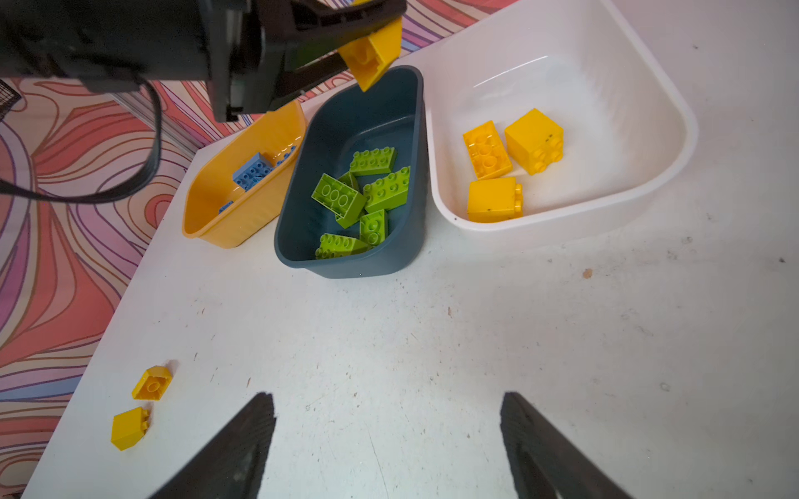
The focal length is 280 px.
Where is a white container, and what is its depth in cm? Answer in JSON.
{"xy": [562, 58], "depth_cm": 30.4}
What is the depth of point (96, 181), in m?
0.61
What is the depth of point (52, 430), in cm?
52.1
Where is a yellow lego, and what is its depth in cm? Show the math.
Location: (534, 136)
Edge pixels: (519, 118), (550, 162)
Apparent span = √((550 - 519)² + (162 - 118)²) = 54 px
Real span ≈ 4.8 cm
Distance from the camera = focal length × real span / apparent span = 280 × 4.8 / 54 = 24.9 cm
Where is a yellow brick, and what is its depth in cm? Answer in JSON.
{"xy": [489, 158], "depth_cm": 27.4}
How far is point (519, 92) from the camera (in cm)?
31.6
